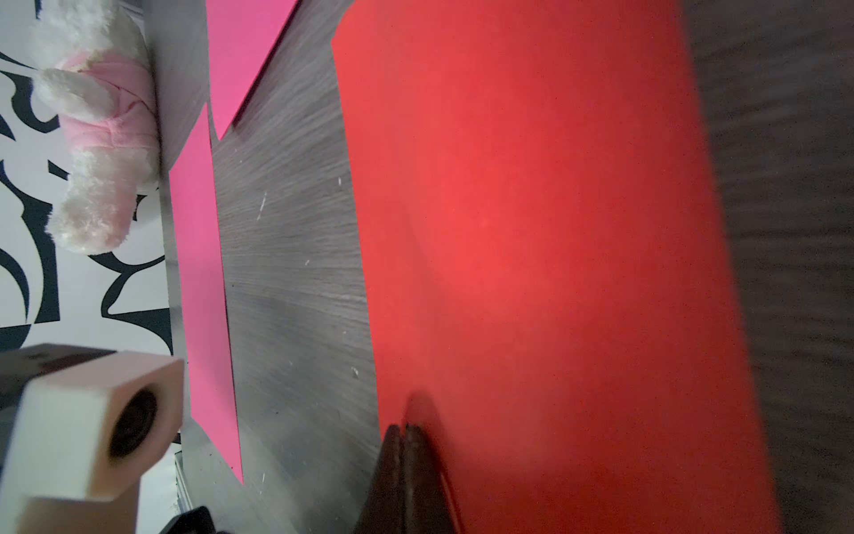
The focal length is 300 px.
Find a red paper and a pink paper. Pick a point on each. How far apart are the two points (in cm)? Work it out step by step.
Red paper: at (556, 330), depth ≈ 6.2 cm
Pink paper: at (191, 175), depth ≈ 29.4 cm
Offset in the image plane ≈ 26.6 cm
Depth offset = 29.4 - 6.2 = 23.2 cm
Distance = √(offset in the image plane² + depth offset²) = √(26.6² + 23.2²) = 35.3 cm
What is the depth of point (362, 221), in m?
0.107
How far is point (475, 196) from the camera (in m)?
0.072
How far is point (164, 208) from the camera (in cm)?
44.0
